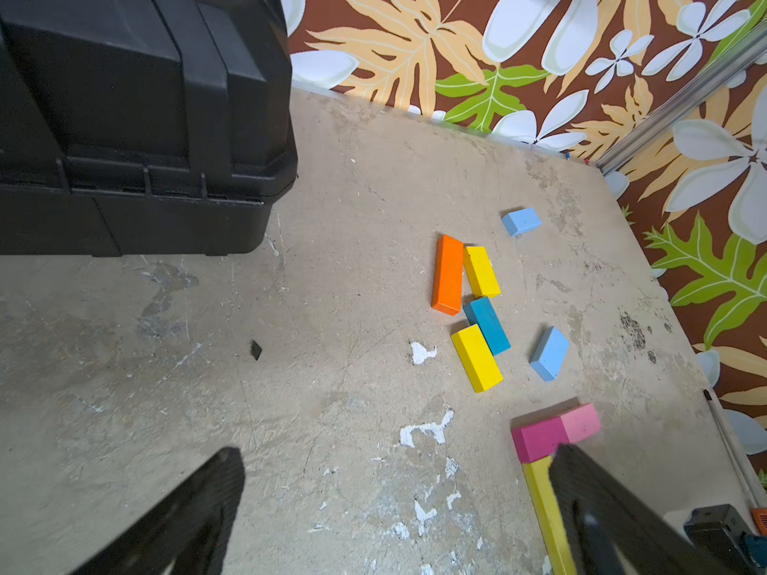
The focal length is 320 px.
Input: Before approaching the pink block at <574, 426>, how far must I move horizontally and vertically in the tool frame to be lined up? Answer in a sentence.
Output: Move 186 mm to the right and 200 mm down.
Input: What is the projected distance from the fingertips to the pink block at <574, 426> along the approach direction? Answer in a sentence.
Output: It's 184 mm.
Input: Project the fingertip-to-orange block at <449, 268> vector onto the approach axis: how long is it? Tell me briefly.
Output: The orange block at <449, 268>: 270 mm.
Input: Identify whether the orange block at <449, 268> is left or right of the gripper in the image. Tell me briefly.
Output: Confirmed: right.
